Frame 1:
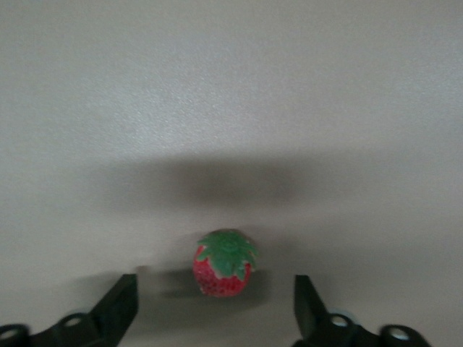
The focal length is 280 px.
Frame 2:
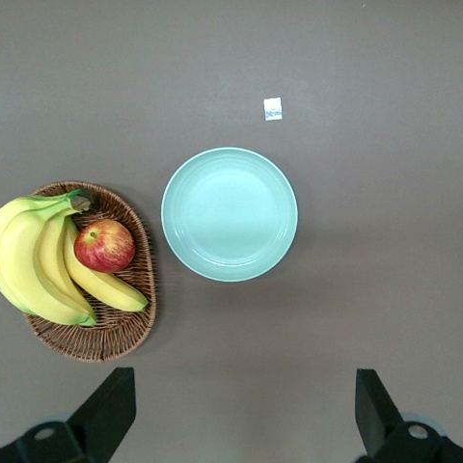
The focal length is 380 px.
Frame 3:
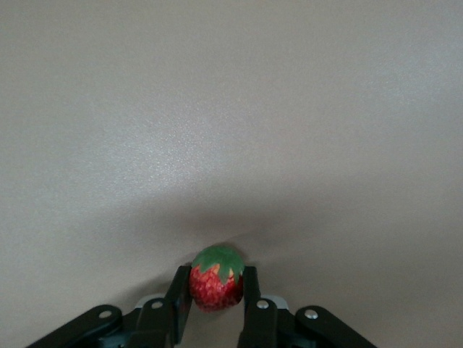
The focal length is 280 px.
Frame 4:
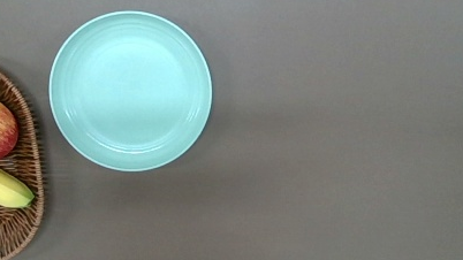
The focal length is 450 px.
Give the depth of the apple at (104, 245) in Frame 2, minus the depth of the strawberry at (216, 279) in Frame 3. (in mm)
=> 364
